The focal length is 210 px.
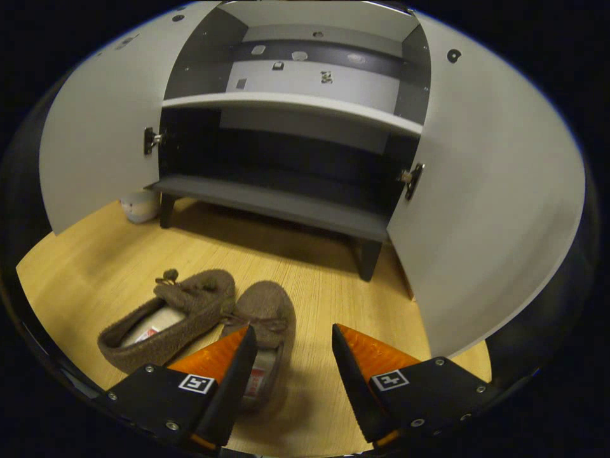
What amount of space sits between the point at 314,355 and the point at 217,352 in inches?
7.05

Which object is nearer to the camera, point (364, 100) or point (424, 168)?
point (424, 168)

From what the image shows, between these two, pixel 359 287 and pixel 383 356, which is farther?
pixel 359 287

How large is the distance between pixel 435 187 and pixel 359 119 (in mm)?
180

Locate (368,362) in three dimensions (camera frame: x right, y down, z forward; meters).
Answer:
(0.035, 0.078, 0.081)

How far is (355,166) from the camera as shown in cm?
49.5

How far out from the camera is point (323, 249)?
42.9 centimetres

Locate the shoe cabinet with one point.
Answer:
(289, 203)

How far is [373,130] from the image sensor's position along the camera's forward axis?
1.428ft

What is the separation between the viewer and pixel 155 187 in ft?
0.963

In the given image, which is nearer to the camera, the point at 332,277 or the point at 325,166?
the point at 332,277

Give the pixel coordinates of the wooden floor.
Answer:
[92, 254]

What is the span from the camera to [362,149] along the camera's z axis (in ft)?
1.533

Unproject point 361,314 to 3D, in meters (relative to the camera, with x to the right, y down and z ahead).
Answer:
(0.095, 0.159, 0.300)

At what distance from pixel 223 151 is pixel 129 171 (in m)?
0.306

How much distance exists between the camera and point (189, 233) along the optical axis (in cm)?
36.1

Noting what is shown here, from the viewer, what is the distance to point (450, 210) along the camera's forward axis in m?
0.164

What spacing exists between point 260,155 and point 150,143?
0.297 metres

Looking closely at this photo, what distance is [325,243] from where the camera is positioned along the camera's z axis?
446 mm
